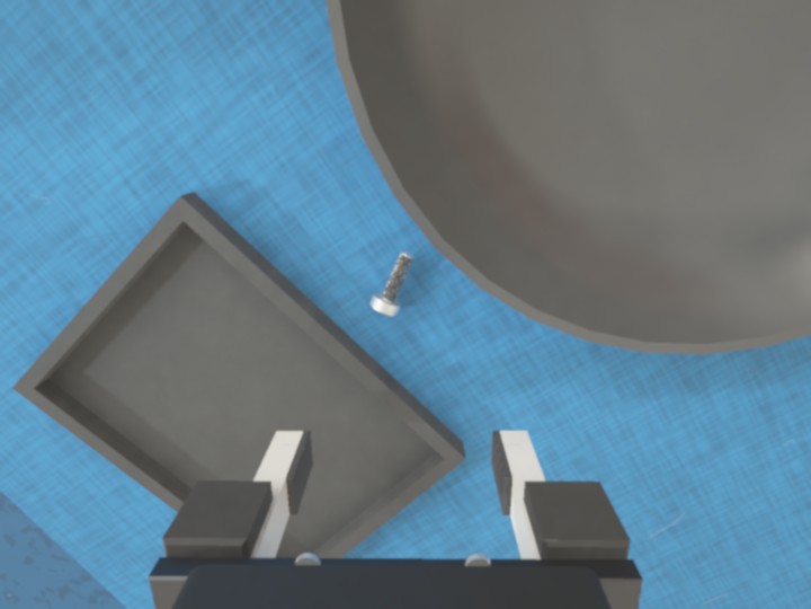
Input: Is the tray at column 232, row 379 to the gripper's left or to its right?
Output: left
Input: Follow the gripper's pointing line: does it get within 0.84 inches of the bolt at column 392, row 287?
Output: no
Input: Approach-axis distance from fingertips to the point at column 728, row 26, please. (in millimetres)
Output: 22 millimetres
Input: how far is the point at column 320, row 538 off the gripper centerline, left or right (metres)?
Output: 0.032 metres to the left
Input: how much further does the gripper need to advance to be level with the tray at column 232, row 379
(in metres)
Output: 0.023 metres
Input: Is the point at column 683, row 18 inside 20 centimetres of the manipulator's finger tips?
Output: yes
